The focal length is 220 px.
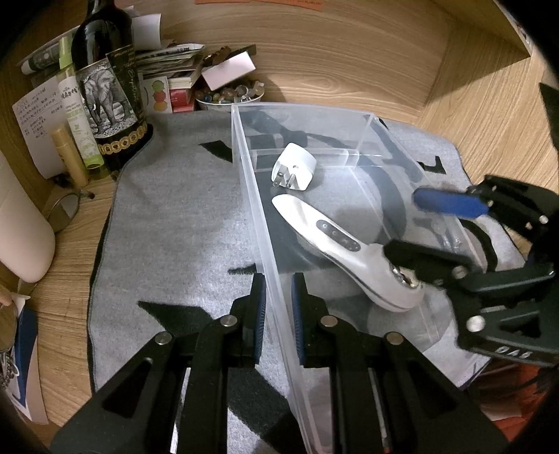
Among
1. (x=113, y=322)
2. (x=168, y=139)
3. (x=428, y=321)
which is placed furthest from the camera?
(x=168, y=139)

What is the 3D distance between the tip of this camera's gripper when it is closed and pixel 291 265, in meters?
0.04

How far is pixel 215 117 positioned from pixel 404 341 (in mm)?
298

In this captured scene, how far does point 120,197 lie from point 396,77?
535mm

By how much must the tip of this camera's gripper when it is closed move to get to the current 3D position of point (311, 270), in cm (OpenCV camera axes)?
(2.6, 0.2, 4.0)

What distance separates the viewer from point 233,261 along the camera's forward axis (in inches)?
6.57

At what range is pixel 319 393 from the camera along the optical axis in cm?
11.4

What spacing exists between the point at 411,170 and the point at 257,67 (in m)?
0.30

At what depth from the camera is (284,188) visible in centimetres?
21.9

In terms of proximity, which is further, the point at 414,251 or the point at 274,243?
the point at 274,243

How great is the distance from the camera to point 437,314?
0.506 ft

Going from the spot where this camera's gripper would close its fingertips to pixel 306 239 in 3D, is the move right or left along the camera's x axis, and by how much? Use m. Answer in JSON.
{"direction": "right", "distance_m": 0.022}

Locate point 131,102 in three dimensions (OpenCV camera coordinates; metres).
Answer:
(-0.151, -0.127, 0.154)

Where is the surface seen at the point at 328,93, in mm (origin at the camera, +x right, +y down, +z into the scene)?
(99, -264, 362)

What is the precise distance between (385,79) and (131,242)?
0.52 m

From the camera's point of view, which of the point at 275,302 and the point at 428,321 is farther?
the point at 428,321

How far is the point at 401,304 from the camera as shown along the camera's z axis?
12.8 cm

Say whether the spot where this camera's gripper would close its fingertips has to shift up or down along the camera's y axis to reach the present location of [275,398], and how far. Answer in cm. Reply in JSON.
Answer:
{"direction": "down", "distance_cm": 8.2}

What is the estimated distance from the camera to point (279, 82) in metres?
0.33

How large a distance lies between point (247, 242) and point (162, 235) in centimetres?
7.8

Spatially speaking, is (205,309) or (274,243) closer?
(205,309)

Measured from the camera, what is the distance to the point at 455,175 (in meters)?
0.31

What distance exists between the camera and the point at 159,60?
16.4 cm

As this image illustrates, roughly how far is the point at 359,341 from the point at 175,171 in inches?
9.14

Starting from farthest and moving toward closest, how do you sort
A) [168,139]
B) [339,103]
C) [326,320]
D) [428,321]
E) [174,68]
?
[339,103] → [168,139] → [174,68] → [428,321] → [326,320]

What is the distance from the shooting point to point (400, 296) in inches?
5.05

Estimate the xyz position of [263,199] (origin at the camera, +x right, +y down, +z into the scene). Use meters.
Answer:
(-0.015, -0.025, 0.207)
